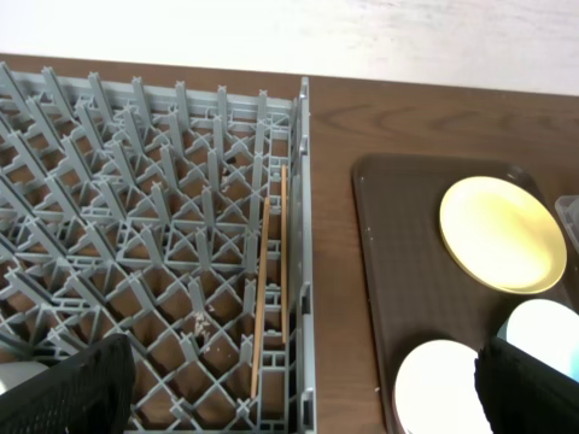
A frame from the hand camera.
Up or down in my own frame, to aim at the white bowl located at (x=437, y=404)? Down, in its own frame.
Distance the end effector must still advance to draw even with the white bowl located at (x=437, y=404)? The white bowl located at (x=437, y=404): 221 mm.
Distance, please: fingertips to the thin stick located at (x=264, y=222). 403 mm in a straight line.
